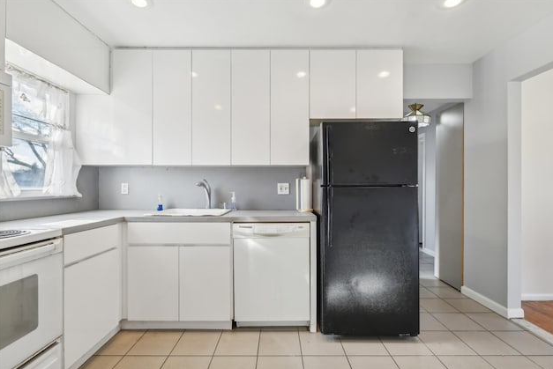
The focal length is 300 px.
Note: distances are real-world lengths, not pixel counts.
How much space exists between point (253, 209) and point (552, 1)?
2.69m

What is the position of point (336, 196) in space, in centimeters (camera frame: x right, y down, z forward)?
(43, 9, 217)

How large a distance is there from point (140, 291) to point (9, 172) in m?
1.20

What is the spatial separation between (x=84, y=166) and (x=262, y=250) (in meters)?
1.83

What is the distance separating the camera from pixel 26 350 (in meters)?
1.43

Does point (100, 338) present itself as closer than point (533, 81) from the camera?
Yes

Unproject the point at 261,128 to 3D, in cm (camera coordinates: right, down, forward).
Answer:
(-13, -49, 260)

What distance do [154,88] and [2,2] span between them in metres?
1.09

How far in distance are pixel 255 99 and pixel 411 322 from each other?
7.00ft

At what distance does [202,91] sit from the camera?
8.51ft

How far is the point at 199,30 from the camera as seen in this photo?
2338 mm

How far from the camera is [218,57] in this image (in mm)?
2595

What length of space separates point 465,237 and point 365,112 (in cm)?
176

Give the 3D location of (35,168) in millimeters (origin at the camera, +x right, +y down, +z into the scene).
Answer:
(-1824, -120, 2284)

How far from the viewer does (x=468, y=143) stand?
3.06 meters

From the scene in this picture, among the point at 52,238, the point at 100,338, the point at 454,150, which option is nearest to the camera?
the point at 52,238

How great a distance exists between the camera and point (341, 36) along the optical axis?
2427 millimetres

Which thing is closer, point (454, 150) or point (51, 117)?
point (51, 117)

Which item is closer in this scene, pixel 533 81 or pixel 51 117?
pixel 51 117

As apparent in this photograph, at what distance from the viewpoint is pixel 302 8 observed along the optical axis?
2.06 m

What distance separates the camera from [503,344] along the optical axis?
2.14 metres

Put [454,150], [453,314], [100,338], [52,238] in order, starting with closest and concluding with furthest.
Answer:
[52,238] < [100,338] < [453,314] < [454,150]

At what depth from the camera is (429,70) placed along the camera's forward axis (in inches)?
119
